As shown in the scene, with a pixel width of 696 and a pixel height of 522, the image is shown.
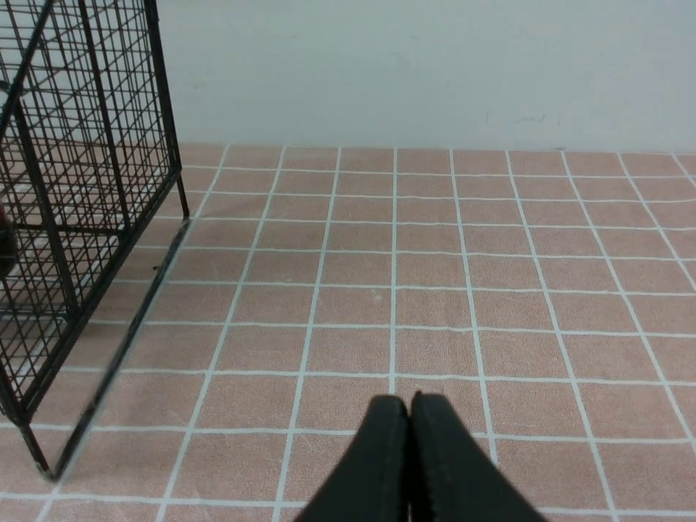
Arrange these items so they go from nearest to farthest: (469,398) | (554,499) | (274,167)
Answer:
1. (554,499)
2. (469,398)
3. (274,167)

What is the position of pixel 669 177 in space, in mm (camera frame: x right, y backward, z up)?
(254, -510, 66)

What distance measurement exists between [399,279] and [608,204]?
0.185m

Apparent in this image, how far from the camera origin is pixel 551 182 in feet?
1.672

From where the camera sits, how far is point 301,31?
1.693 feet

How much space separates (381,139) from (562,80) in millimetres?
154

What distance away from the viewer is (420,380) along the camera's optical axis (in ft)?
1.085

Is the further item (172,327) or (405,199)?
(405,199)

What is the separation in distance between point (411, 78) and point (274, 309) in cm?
24.6

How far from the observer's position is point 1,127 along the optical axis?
247 mm

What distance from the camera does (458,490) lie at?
0.080 m

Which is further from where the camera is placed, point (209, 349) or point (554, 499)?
point (209, 349)

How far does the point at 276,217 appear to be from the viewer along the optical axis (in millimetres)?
473

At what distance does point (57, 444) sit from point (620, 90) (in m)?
0.462

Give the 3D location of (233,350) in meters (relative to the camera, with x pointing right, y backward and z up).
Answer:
(-0.061, -0.355, -0.048)

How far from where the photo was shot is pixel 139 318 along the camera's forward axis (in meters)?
0.380

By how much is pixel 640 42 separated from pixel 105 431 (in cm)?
45.2

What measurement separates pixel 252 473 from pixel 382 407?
0.199 m

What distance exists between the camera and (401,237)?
0.446 meters

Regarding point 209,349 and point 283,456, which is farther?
point 209,349

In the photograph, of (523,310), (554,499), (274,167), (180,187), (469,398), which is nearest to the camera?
(554,499)

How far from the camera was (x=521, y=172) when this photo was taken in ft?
1.717

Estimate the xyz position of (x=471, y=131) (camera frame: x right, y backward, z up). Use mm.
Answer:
(104, -552, 109)
